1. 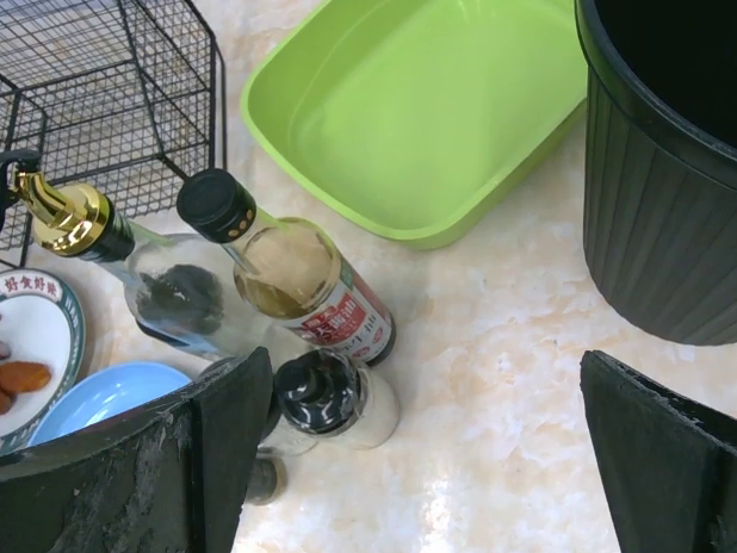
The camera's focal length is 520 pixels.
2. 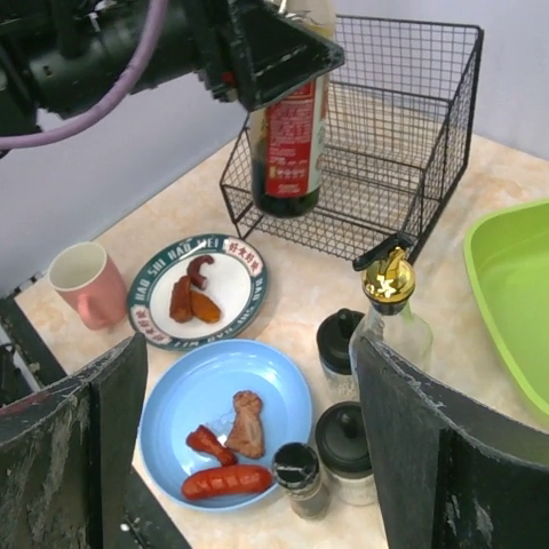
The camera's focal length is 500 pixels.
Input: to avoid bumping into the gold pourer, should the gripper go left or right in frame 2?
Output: left
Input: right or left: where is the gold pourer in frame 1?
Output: left
